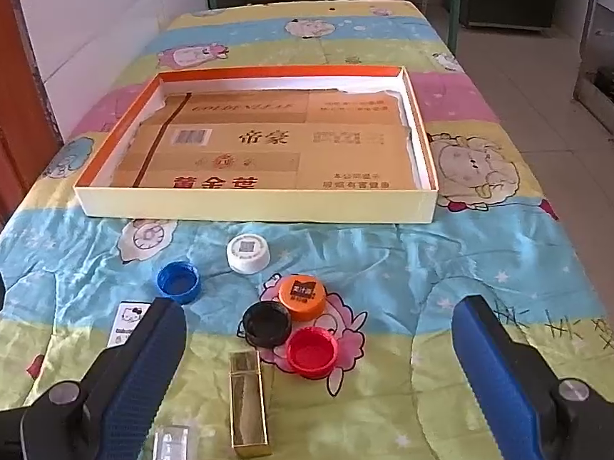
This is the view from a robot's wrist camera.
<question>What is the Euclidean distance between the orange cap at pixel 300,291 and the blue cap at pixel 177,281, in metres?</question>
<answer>~0.090 metres</answer>
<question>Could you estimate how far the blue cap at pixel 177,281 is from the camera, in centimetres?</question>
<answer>About 29.3 centimetres from the camera.</answer>
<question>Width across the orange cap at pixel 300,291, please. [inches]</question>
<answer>Around 1.2 inches across.</answer>
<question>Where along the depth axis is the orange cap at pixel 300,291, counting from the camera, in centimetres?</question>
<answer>The orange cap at pixel 300,291 sits about 27.4 centimetres away.</answer>
